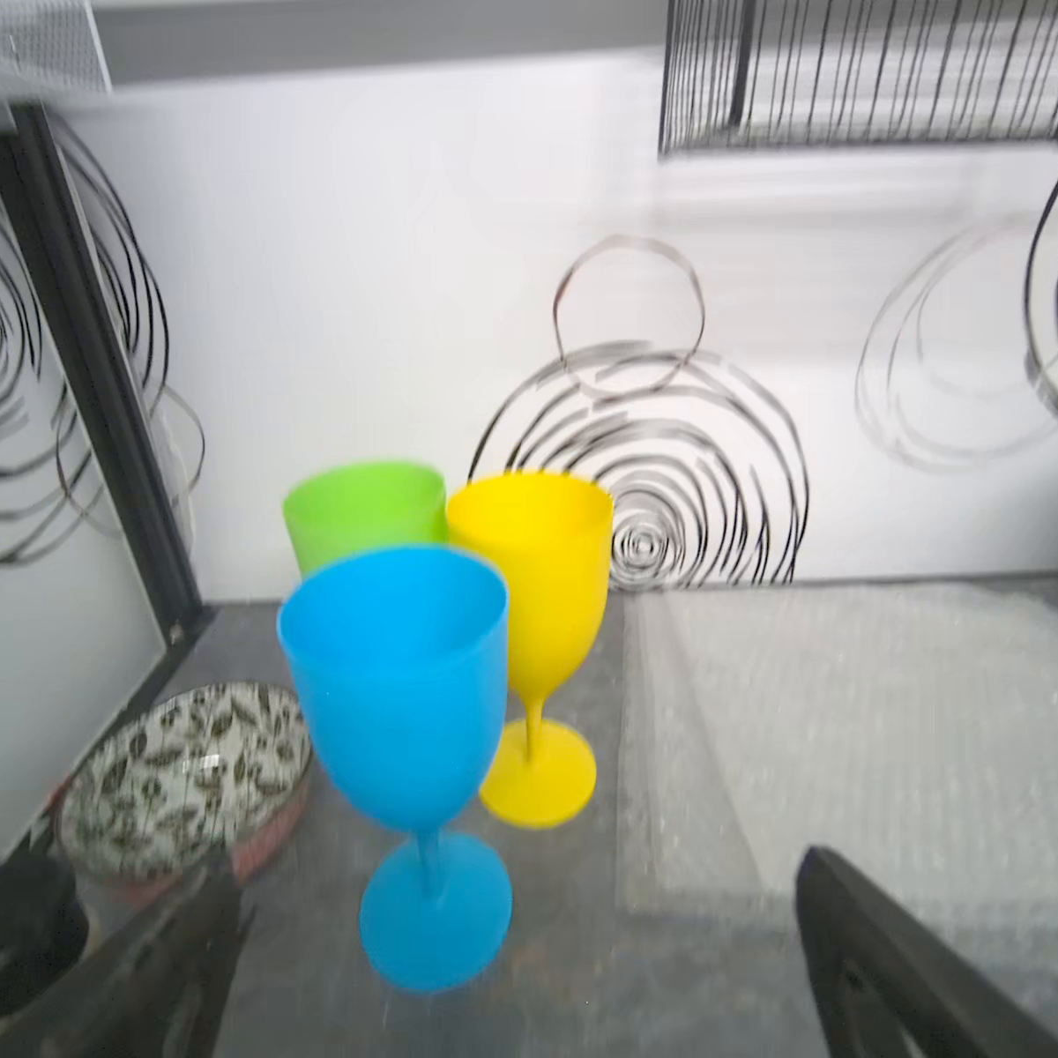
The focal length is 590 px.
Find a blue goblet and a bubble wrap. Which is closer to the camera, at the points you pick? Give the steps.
Blue goblet: at (394, 626), depth: about 25.8 cm
Bubble wrap: at (918, 725), depth: about 37.6 cm
Comparison: 25.8 < 37.6
Closer to the camera: blue goblet
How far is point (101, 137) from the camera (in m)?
0.421
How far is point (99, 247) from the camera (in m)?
0.450
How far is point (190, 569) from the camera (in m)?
0.555
